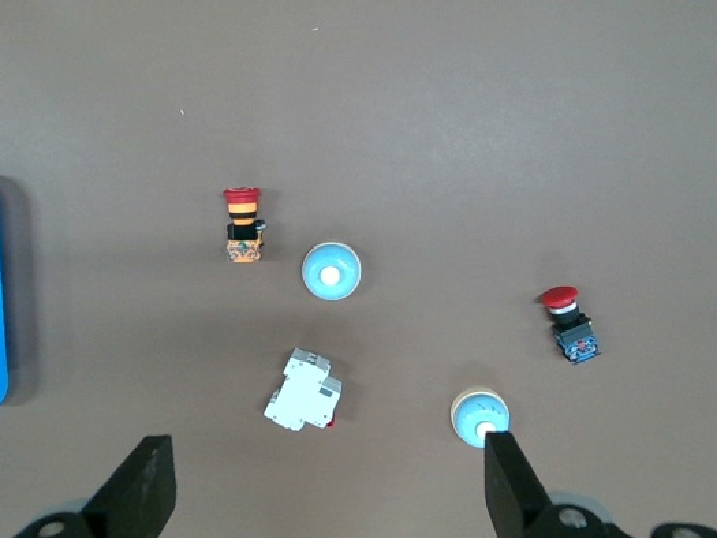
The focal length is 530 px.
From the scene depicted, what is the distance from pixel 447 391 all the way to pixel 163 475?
1.618 ft

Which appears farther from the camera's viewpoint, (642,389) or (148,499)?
(642,389)

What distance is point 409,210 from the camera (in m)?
0.573

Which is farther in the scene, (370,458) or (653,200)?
(370,458)

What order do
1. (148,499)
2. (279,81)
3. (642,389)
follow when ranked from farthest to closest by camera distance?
(642,389)
(279,81)
(148,499)

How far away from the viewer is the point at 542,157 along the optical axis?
559 millimetres

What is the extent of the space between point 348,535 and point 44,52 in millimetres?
643

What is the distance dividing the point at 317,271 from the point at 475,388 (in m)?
0.226

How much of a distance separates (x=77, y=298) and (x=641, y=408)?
65.3 centimetres

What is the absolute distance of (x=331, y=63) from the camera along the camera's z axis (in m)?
0.549

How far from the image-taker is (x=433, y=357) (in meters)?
0.599

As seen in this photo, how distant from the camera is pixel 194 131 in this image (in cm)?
56.5

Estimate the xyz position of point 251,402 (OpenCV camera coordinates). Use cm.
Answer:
(-12.2, 15.2, 61.3)

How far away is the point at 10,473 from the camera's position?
2.083ft

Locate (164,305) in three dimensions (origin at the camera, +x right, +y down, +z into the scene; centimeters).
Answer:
(-21.8, 4.0, 59.7)

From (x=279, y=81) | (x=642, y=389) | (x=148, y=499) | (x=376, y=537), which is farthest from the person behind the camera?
(x=376, y=537)

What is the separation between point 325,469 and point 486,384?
0.694 ft

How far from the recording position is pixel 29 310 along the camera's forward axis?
1.975 feet

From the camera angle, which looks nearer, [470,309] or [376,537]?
[470,309]

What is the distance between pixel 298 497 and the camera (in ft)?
2.069

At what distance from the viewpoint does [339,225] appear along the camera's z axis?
0.578 metres

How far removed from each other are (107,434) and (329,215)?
0.368 m

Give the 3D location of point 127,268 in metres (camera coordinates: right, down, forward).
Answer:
(-0.258, -0.001, 0.591)
